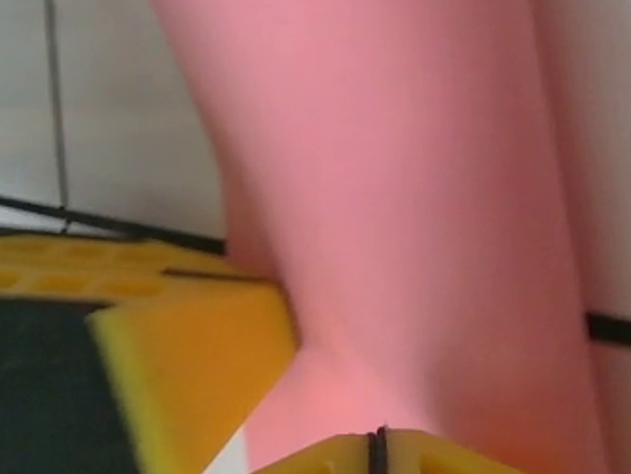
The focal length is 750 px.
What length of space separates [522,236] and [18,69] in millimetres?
184

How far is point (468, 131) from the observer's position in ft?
0.32

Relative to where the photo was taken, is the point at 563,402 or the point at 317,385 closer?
the point at 563,402

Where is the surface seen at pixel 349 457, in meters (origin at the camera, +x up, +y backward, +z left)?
(-0.024, -0.083, -0.004)

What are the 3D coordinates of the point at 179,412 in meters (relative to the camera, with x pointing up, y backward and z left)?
(-0.028, -0.123, 0.022)

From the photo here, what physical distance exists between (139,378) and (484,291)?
5.5 cm

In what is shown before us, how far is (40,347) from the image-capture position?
4.59 inches

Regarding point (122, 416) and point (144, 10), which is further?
point (144, 10)

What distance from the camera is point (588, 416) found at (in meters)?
0.10

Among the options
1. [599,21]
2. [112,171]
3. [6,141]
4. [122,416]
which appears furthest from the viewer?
[6,141]

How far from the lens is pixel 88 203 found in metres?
0.21

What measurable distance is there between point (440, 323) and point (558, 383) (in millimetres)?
18

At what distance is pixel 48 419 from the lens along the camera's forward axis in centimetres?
11.9

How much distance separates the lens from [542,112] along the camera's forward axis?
9.7 centimetres

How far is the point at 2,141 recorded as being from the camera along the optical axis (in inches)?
9.73

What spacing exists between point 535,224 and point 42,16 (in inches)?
6.60

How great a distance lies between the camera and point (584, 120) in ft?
0.31

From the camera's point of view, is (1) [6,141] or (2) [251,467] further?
(1) [6,141]

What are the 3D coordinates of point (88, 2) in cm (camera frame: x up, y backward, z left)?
(6.0, -19.2, 5.8)

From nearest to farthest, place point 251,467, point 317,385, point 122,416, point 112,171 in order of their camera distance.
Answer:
point 122,416 < point 317,385 < point 251,467 < point 112,171

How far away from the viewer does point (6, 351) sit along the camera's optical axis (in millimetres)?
116

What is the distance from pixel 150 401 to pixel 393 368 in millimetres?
38
